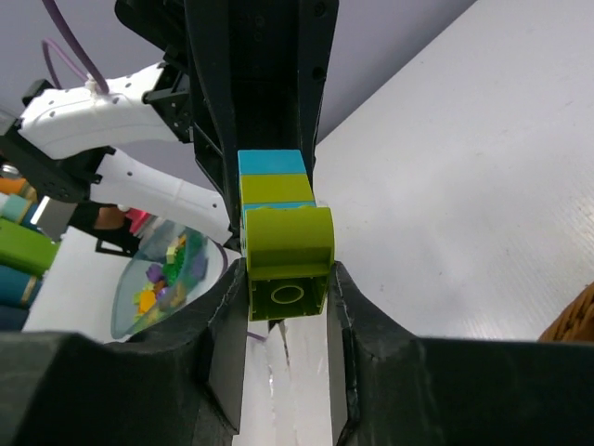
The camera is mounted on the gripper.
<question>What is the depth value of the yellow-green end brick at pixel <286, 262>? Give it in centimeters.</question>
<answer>13.3</answer>
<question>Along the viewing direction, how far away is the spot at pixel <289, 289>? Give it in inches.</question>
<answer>5.6</answer>
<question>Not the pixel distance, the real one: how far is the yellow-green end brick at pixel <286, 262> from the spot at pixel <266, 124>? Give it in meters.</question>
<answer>0.126</answer>
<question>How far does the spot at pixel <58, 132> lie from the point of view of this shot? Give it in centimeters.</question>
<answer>38.4</answer>
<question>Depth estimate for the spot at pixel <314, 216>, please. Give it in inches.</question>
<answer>5.3</answer>
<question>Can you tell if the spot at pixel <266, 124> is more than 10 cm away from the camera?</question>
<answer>yes</answer>
